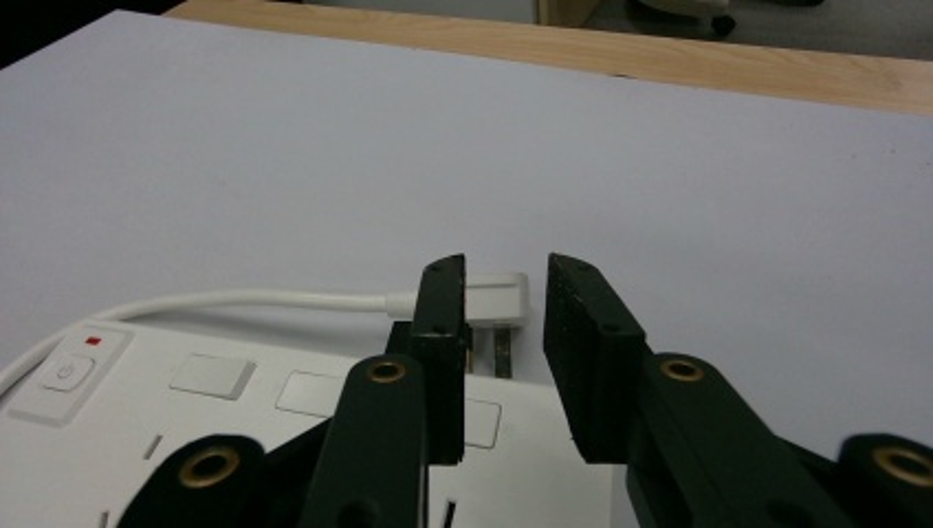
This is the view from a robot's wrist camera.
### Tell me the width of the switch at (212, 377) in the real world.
approx. 1.4 cm

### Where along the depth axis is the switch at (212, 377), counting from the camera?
approx. 16.6 cm

